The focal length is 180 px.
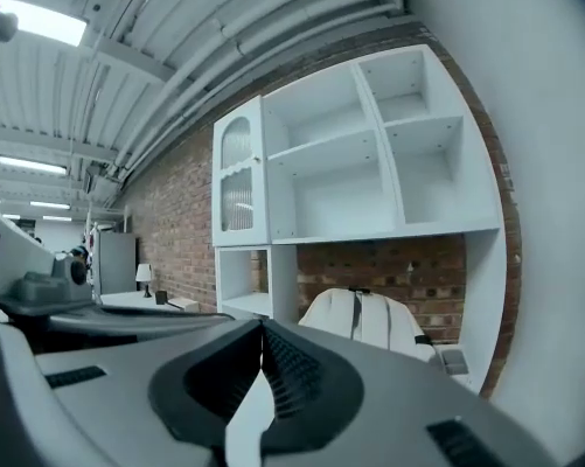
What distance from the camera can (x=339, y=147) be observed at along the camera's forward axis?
58.1 centimetres

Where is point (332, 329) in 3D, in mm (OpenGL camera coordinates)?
(111, -255, -439)

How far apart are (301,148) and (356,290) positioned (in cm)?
50.3

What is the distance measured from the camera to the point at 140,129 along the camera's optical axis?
123.9 cm

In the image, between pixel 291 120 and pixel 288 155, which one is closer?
pixel 288 155

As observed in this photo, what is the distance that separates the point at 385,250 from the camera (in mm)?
719

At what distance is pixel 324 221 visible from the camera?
77.9 cm

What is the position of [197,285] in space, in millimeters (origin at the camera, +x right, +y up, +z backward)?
(-755, -427, -1266)

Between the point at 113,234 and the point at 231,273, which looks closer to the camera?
the point at 231,273

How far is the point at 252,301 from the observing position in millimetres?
734

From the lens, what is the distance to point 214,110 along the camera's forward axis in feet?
4.332

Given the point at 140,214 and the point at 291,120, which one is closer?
the point at 291,120

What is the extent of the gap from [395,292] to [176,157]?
7.035ft

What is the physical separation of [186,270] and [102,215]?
2308 mm

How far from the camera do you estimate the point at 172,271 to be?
1456 mm

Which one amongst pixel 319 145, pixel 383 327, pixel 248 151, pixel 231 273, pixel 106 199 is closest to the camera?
pixel 383 327

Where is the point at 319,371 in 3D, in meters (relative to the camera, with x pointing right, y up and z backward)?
(0.013, -0.058, -0.064)

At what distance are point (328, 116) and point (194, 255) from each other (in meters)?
1.352

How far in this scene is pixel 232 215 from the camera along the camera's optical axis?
68.6 cm

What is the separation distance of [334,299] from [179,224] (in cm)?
151.7

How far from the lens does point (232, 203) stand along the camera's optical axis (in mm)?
688

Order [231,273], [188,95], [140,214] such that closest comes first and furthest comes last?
[231,273] → [188,95] → [140,214]

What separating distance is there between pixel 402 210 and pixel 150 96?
2430 millimetres
